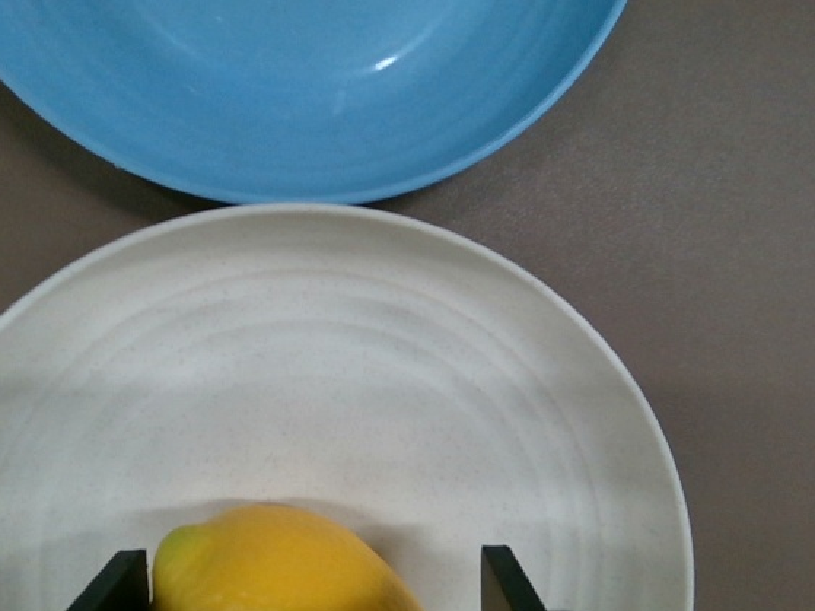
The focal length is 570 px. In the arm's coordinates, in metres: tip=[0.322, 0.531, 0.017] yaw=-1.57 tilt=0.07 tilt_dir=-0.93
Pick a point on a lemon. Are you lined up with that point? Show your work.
Lemon: at (292, 605)
Where the gripper would land: (314, 557)
Gap right in the picture ~ -0.005 m
Gap up in the picture ~ 0.005 m (as if seen from straight overhead; perspective puts the point's pixel below the landing spot)
Picture right, in the arm's axes = (cos(yaw), sin(yaw)) = (cos(-1.57), sin(-1.57)) = (0.001, -1.000)
Picture up, in the arm's axes = (-sin(yaw), cos(yaw)) = (1.000, 0.001)
Move = gap right * picture right + gap up * picture up = -0.005 * (0.001, -1.000) + 0.005 * (1.000, 0.001) = (0.005, 0.005) m
New position = tip + move = (0.322, 0.531) + (0.005, 0.005) = (0.327, 0.536) m
Length of the move = sqrt(0.005**2 + 0.005**2) = 0.007 m
Lined up (within 0.02 m)? 0.007 < 0.02, so yes
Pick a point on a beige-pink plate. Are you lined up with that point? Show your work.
Beige-pink plate: at (318, 350)
Where the gripper would land: (314, 557)
Gap right in the picture ~ 0.002 m
Gap up in the picture ~ 0.059 m
Picture right, in the arm's axes = (cos(yaw), sin(yaw)) = (cos(-1.57), sin(-1.57)) = (0.001, -1.000)
Picture up, in the arm's axes = (-sin(yaw), cos(yaw)) = (1.000, 0.001)
Move = gap right * picture right + gap up * picture up = 0.002 * (0.001, -1.000) + 0.059 * (1.000, 0.001) = (0.059, -0.002) m
New position = tip + move = (0.322, 0.531) + (0.059, -0.002) = (0.381, 0.529) m
Length of the move = sqrt(0.059**2 + (-0.002)**2) = 0.059 m
Lined up (within 0.02 m)? 0.059 >= 0.02, so no
